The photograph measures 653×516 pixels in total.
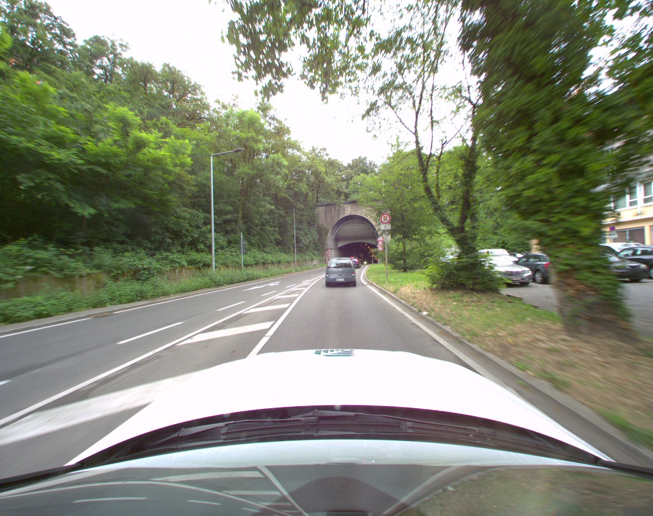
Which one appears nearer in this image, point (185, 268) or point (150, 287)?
point (150, 287)

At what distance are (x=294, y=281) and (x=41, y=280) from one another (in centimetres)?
1126

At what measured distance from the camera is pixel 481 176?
12.4ft

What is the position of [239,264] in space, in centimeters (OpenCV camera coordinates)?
(-716, 61, 1914)

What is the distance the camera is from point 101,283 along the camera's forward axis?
946cm

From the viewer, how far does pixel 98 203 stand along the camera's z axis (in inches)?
397

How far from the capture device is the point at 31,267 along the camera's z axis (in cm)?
749

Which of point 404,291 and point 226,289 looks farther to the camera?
point 226,289

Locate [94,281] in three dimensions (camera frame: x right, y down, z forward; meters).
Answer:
(-8.96, 0.93, 9.23)

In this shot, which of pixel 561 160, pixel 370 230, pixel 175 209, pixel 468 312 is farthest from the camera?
pixel 370 230

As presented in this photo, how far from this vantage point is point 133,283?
10482 millimetres

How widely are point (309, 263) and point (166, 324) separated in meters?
33.6

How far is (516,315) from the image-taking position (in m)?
4.99

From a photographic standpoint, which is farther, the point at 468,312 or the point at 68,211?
the point at 68,211

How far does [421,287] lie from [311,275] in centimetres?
1375

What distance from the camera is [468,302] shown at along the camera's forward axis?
21.9 feet

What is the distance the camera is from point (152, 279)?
1096 cm

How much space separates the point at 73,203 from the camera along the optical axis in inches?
363

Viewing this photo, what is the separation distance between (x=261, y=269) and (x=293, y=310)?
16282 mm

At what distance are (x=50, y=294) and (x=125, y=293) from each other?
207 centimetres

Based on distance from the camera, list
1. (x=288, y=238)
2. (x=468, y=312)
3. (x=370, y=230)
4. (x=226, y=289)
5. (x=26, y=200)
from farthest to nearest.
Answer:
1. (x=370, y=230)
2. (x=288, y=238)
3. (x=226, y=289)
4. (x=26, y=200)
5. (x=468, y=312)

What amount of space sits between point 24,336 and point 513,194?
401 inches

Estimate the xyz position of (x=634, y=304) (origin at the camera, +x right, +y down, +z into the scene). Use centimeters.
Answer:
(806, 127, 649)
